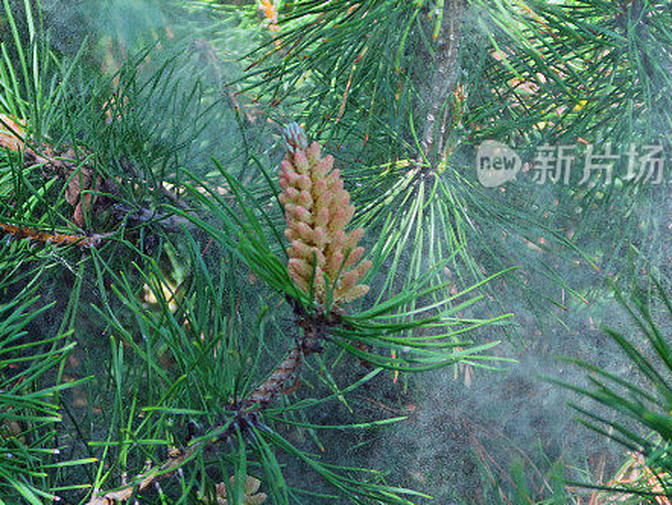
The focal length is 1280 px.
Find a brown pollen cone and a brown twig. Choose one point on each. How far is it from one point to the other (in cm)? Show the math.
Brown pollen cone: pixel (320, 225), depth ≈ 37.2 cm
Brown twig: pixel (145, 479), depth ≈ 42.1 cm
Difference in the image plane ≈ 10.1 cm
Depth difference = 42.1 − 37.2 = 4.9 cm
Straight-line distance = √(difference in the image plane² + depth difference²) = √(10.1² + 4.9²) = 11.2 cm
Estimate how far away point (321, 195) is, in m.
0.37
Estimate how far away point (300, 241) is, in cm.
37.3
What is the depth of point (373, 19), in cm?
49.1
